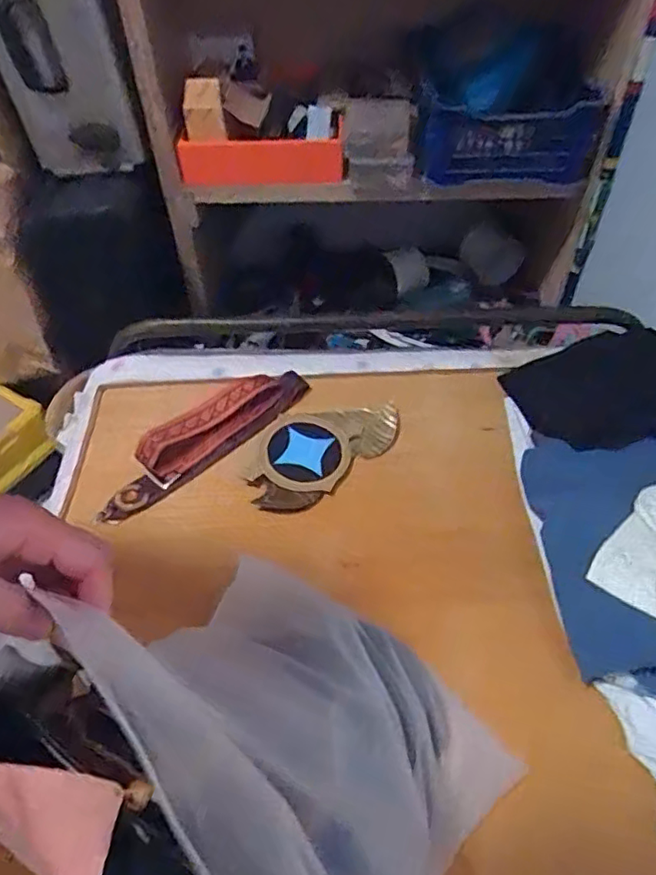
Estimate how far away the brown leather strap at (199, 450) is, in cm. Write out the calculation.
Endpoints: (97, 514), (301, 376)
True span ~ 30.9 cm
Apparent span = sqrt((301 - 97)**2 + (514 - 376)**2) = 246 px
Focal length ~ 610 px
Distance from the camera = focal length * true span / apparent span = 610 * 30.9 / 246 = 76.6 cm
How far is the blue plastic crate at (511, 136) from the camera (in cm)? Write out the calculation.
Endpoints: (413, 134), (599, 135)
True span ~ 31.0 cm
Apparent span = sqrt((599 - 413)**2 + (135 - 134)**2) = 186 px
Distance from the camera = focal length * true span / apparent span = 610 * 31.0 / 186 = 101.7 cm
